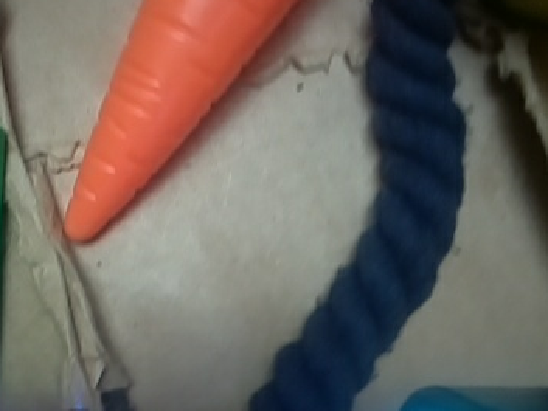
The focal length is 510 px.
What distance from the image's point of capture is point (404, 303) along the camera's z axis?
0.351ft

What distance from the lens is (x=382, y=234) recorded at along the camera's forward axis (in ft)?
0.363

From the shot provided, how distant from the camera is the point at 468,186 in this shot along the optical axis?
0.122 metres

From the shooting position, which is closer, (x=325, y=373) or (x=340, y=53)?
(x=325, y=373)

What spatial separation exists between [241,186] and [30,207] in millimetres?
45

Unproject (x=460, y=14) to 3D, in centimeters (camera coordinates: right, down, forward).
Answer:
(4.1, -4.2, 12.2)

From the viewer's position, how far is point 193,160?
0.112m

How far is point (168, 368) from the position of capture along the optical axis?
4.12 inches

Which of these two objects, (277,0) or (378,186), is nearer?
(277,0)

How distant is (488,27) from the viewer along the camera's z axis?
122mm

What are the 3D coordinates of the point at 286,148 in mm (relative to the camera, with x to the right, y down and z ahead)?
(3, -13, 118)

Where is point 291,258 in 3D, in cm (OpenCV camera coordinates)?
(0.4, 1.1, 11.4)

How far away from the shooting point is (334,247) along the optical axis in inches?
4.58

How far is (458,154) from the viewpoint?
0.364ft

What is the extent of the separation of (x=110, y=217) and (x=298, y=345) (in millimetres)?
47

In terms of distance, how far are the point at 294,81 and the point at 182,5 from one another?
36mm

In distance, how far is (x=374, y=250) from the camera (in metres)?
0.110

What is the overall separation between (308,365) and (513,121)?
0.237 feet

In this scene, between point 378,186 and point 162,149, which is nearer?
point 162,149
